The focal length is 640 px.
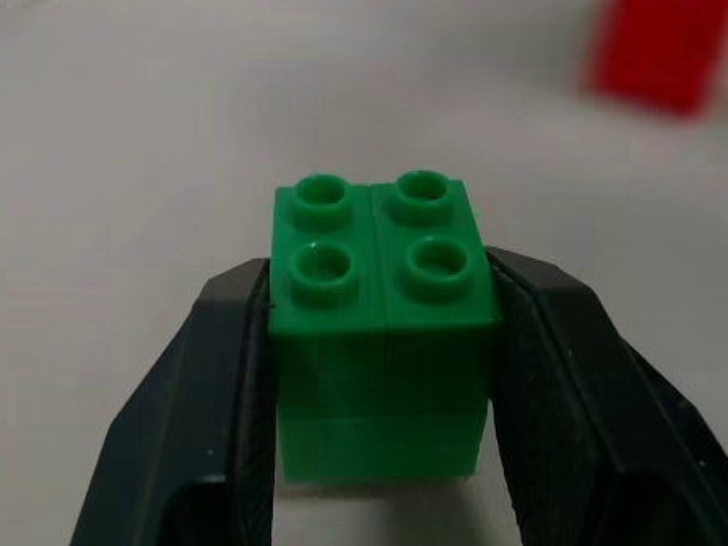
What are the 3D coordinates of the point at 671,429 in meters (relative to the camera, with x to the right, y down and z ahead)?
(0.030, 0.015, 0.064)

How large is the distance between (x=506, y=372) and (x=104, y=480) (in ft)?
0.165

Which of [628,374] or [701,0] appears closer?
[628,374]

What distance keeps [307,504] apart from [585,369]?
5.2 cm

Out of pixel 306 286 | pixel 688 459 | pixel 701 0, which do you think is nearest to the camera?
pixel 688 459

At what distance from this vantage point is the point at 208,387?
66 mm

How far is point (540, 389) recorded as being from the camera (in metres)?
0.073

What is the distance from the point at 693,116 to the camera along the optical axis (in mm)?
174

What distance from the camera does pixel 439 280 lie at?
8.4 centimetres

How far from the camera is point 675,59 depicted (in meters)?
0.167

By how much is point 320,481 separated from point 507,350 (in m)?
0.038

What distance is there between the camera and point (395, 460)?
0.341 feet

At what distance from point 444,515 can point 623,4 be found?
0.135m

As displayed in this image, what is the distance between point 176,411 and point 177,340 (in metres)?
0.010

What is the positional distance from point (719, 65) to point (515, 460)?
0.134 metres

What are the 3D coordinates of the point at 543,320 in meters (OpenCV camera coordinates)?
(0.020, 0.005, 0.074)

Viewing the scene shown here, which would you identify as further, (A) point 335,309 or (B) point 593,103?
(B) point 593,103

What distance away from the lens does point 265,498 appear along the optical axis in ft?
0.249

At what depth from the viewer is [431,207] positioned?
0.095m

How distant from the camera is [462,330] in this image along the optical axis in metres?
0.084

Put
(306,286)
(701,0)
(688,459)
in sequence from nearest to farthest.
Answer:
(688,459) < (306,286) < (701,0)

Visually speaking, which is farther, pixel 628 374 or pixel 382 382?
pixel 382 382

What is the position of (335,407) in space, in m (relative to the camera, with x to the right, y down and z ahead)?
(-0.004, 0.020, 0.095)
